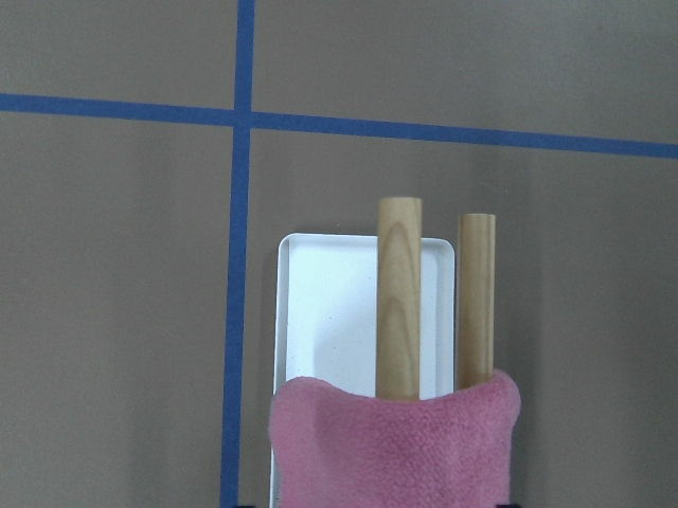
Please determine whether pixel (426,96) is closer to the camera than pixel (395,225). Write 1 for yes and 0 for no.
0
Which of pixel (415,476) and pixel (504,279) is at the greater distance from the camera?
Pixel (504,279).
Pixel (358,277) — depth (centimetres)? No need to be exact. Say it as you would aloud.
Twenty-nine centimetres.
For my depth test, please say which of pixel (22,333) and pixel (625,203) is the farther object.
Pixel (625,203).
